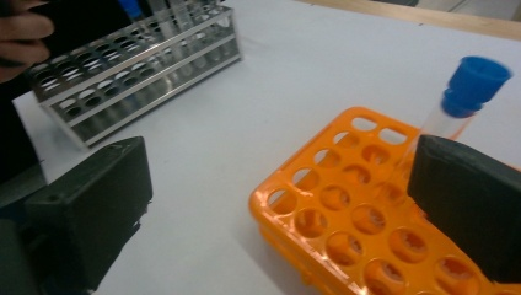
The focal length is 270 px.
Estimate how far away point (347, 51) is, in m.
0.367
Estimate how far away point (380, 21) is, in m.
0.410
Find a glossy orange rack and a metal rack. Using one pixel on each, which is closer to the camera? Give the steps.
Glossy orange rack: pixel (344, 224), depth ≈ 14.8 cm
Metal rack: pixel (80, 87), depth ≈ 27.3 cm
Comparison: 14.8 < 27.3
Closer: glossy orange rack
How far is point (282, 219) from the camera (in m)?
0.157
